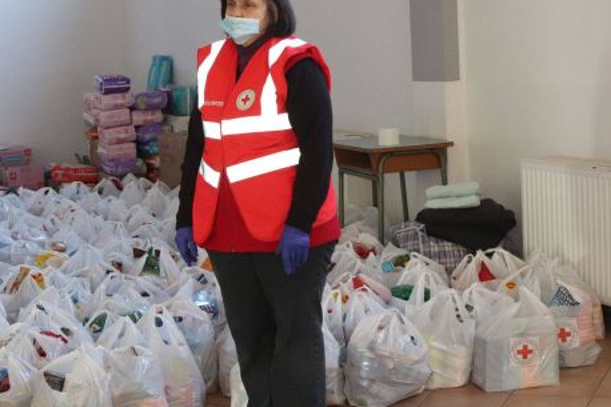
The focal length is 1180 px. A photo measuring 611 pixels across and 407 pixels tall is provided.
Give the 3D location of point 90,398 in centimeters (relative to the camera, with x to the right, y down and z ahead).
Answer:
(-59, 54, 325)

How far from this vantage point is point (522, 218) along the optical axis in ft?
15.9

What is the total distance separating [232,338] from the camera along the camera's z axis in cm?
344

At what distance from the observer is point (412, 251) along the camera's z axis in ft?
15.4

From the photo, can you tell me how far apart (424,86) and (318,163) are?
8.75 ft

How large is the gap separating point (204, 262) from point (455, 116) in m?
1.41

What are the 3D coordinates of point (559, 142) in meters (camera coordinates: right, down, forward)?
(1.03, -0.25, 4.75)

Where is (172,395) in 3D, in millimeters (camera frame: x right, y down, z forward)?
(-400, 579, 3554)

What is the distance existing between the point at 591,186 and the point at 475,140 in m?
1.05

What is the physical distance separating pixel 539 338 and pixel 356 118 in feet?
8.55

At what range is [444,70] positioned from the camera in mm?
5315

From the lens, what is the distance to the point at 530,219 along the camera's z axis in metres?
4.64

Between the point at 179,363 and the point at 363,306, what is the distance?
25.3 inches

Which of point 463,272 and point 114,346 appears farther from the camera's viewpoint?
point 463,272

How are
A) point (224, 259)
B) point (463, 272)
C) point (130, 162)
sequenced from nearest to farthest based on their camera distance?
point (224, 259) < point (463, 272) < point (130, 162)

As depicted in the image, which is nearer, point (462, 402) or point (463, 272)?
point (462, 402)

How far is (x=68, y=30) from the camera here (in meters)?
8.09

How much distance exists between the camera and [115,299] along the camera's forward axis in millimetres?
4002

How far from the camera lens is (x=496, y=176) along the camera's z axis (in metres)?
5.20

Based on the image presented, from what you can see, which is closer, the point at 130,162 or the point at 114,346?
the point at 114,346

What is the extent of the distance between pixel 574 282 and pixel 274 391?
1539mm

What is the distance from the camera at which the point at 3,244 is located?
5.05m

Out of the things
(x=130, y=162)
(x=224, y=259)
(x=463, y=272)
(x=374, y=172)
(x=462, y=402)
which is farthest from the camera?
(x=130, y=162)
